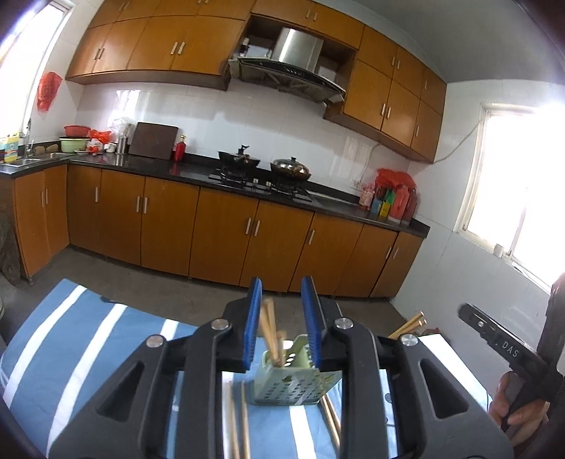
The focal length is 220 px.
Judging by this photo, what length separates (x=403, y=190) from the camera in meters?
1.719

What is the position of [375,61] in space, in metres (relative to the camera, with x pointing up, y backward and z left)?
(1.396, -1.263, -0.778)

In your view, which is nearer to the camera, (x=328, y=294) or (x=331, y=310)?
(x=331, y=310)

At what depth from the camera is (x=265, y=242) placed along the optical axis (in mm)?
1449

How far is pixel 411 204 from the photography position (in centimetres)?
180.4

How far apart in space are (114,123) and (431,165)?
300.2 cm

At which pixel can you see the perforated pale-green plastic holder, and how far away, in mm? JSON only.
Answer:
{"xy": [294, 379], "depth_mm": 254}

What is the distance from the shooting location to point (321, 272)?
162.9cm

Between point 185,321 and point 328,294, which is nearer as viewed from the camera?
point 185,321

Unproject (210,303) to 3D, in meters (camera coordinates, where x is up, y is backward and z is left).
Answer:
(-0.493, -1.350, 0.479)

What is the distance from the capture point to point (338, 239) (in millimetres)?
1543

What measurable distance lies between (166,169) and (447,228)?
2264 mm

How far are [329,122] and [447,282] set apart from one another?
1.741m

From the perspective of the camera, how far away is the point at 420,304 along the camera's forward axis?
160.2 cm

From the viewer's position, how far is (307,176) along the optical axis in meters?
1.554

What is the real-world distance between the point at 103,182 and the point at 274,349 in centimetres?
153.6

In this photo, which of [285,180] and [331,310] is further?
[285,180]

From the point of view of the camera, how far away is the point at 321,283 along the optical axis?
1673 mm
